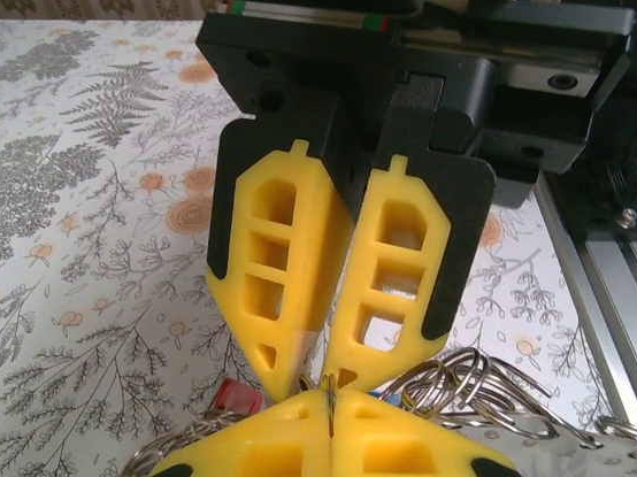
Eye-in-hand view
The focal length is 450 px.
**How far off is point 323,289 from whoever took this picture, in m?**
0.123 metres

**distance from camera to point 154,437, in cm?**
22.4 centimetres

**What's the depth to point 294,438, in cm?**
7.1 centimetres

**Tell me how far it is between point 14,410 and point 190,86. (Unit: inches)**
13.2 inches

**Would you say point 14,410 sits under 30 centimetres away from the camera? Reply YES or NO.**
YES

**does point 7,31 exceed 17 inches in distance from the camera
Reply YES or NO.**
YES

